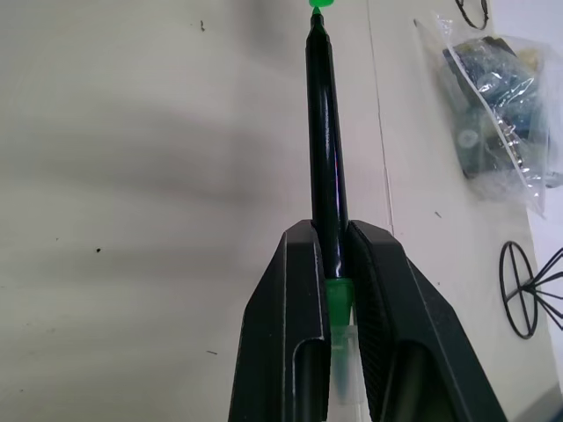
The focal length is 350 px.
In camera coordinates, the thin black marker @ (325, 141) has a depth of 101 mm.
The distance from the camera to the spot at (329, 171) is 98 mm.
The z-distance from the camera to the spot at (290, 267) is 71 mm.
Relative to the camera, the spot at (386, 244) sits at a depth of 76 mm.
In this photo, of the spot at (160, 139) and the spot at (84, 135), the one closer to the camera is the spot at (84, 135).
